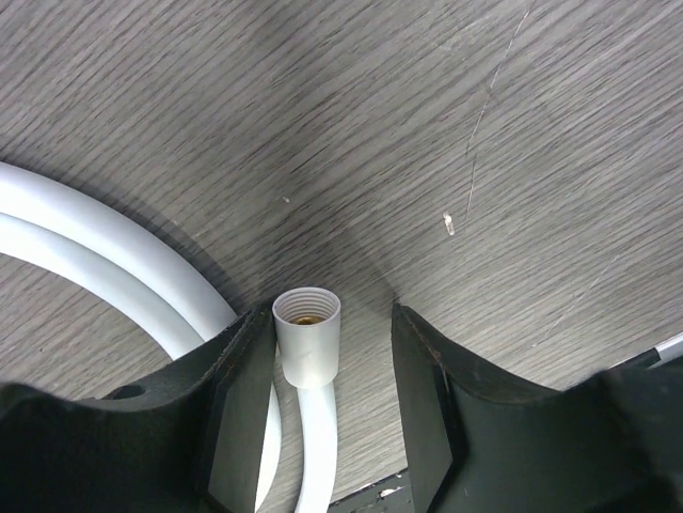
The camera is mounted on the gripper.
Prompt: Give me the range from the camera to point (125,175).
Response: 12.8 cm

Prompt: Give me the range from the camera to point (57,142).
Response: 12.3 cm

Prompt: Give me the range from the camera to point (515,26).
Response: 11.4 cm

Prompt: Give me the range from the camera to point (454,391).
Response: 7.3 cm

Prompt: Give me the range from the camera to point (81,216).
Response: 12.4 cm

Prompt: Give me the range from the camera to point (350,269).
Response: 14.5 cm

